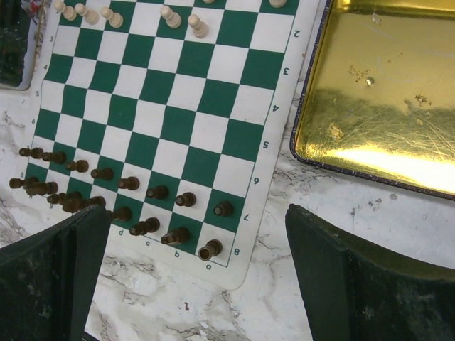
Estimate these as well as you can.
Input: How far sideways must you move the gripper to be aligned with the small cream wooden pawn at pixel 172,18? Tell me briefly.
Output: Maybe 31mm to the left.
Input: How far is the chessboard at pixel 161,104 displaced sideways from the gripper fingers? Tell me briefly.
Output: Best guess: 44mm to the left.
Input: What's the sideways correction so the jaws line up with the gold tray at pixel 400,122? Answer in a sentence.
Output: It's 172mm to the right.
